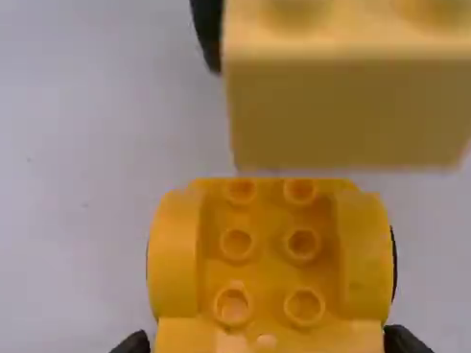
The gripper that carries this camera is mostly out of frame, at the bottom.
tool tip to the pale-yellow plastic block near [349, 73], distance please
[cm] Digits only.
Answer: 7.4
